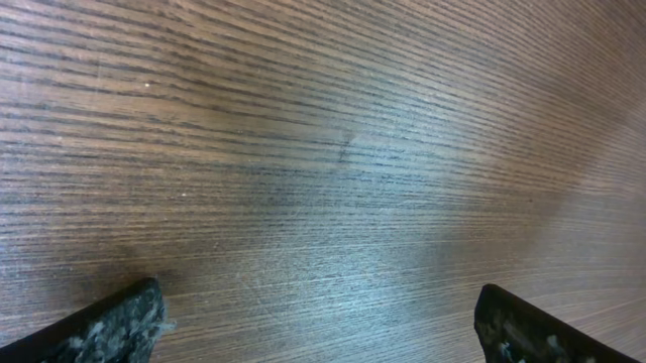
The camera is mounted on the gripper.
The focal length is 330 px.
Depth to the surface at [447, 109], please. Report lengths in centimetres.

About 14.0 centimetres from the camera.

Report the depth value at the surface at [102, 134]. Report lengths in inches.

3.3 inches.

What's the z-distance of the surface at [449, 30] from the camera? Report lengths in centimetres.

It's roughly 12.8 centimetres from the lens.

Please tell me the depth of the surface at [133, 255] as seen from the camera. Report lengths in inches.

The depth is 3.8 inches.

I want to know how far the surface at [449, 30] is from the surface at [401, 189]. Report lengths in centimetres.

I'd say 6.6 centimetres.

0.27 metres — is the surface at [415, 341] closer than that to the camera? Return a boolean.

True

